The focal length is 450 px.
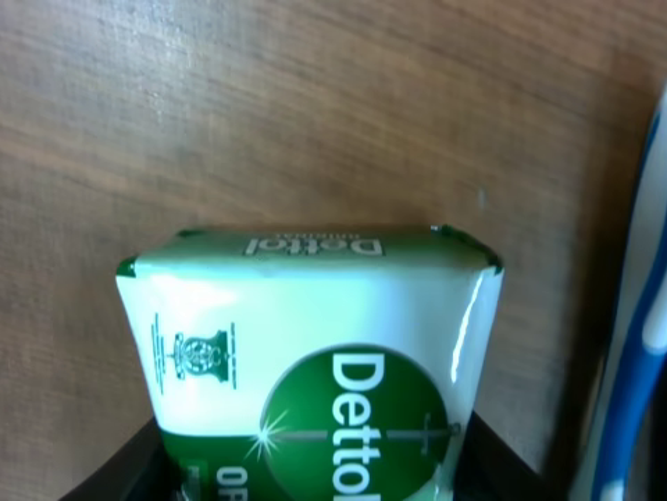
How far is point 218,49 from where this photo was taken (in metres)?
0.082

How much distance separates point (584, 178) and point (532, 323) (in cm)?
3.1

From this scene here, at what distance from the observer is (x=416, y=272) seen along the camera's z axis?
0.205 ft

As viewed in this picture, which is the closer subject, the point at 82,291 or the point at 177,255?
the point at 177,255

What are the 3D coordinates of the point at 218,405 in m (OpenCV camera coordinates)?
(-0.017, 0.023, 0.066)

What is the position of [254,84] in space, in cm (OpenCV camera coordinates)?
(-1.5, -3.1, 8.3)

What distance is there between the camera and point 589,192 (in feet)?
0.293

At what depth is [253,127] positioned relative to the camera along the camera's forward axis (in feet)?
0.281

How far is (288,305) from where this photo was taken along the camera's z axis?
62mm

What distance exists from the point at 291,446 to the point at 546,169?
6.9 cm

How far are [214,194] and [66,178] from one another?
3.0 centimetres

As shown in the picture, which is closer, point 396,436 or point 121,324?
point 396,436

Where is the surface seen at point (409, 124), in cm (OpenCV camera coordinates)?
(1.4, -2.4, 8.6)

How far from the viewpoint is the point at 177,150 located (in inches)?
3.42

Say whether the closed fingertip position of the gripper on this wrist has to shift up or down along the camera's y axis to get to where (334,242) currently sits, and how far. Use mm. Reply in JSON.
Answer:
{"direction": "up", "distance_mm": 35}

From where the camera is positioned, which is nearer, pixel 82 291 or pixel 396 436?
pixel 396 436

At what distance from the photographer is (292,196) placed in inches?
3.52

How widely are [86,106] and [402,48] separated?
60mm

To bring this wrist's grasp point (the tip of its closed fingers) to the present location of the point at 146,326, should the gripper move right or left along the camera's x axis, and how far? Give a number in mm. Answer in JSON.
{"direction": "left", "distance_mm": 23}

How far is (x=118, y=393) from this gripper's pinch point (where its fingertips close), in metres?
0.046

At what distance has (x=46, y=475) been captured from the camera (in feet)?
0.354

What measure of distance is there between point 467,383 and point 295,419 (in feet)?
0.086

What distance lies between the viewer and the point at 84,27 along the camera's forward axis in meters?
0.081

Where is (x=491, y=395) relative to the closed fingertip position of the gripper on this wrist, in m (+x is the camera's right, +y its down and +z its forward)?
(0.039, -0.001, 0.007)
